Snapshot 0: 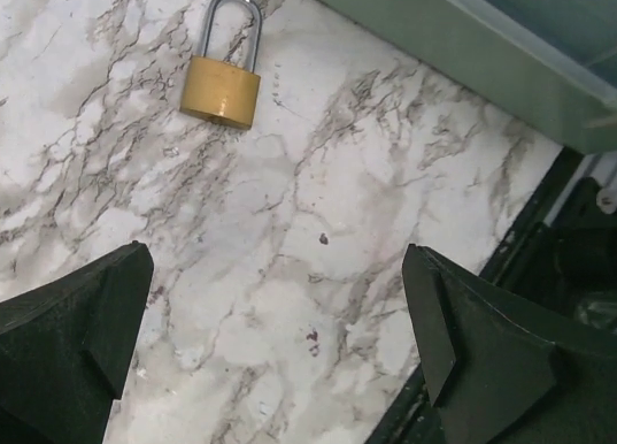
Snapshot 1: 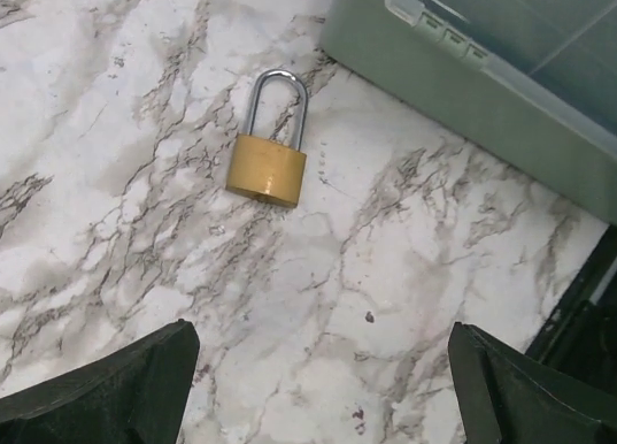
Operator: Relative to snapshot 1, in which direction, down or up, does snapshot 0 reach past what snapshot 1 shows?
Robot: down
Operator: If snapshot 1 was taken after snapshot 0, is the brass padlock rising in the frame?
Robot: no
